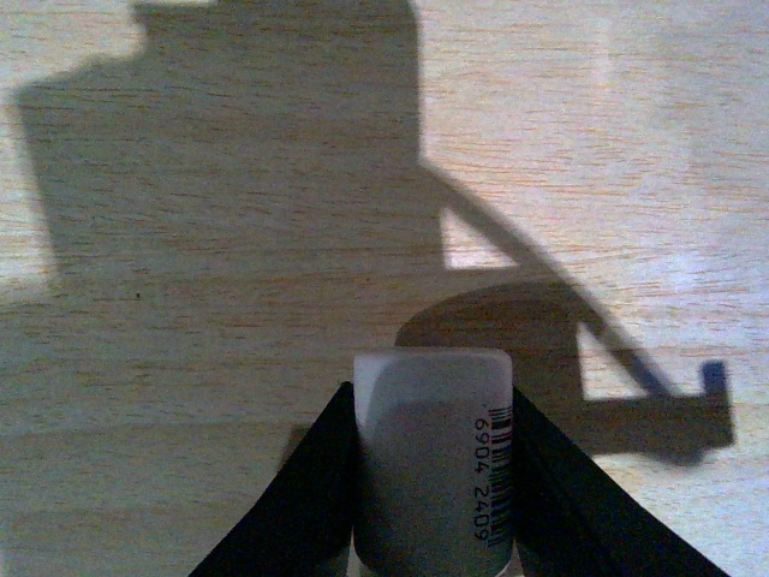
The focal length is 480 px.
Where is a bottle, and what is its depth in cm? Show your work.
Position in the image: (434, 408)
Edge pixels: (361, 462), (510, 462)
Apparent size = 510 - 361 = 149 px
Actual size: about 2.6 cm
Depth = focal length * actual size / apparent size = 480 * 2.6 / 149 = 8.4 cm
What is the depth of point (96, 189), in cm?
10.6
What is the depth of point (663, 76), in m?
0.111
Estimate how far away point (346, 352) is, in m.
0.106
